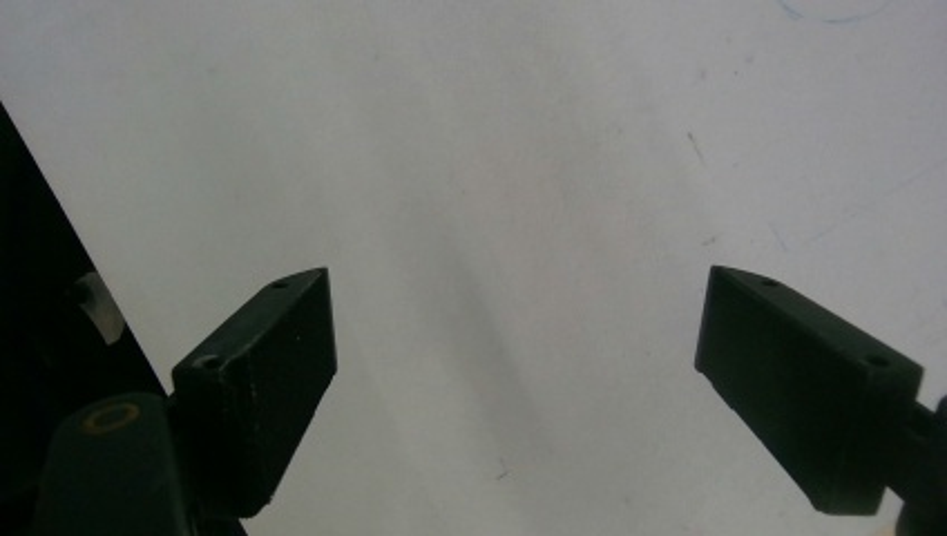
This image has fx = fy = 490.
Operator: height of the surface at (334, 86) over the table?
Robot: 0.0 inches
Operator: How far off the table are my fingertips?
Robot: 3.4 inches
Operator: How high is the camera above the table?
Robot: 7.8 inches
